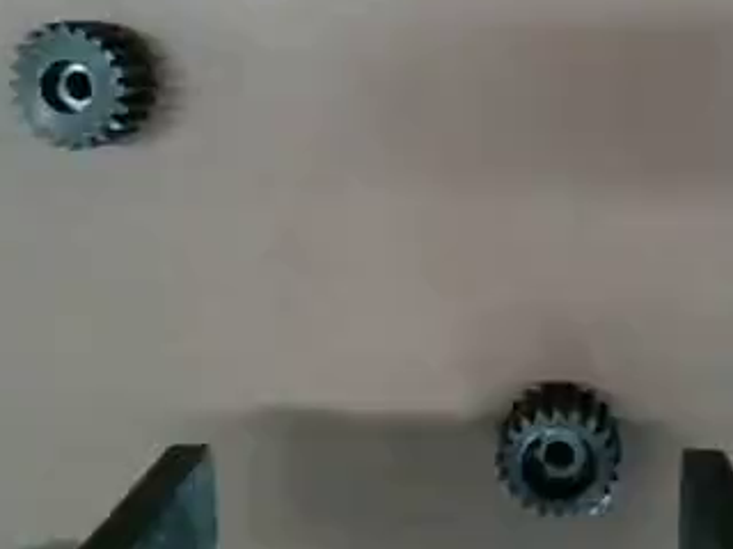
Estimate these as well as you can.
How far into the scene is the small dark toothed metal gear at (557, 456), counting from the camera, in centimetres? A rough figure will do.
16
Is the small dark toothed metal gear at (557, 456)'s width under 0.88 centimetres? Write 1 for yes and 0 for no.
0
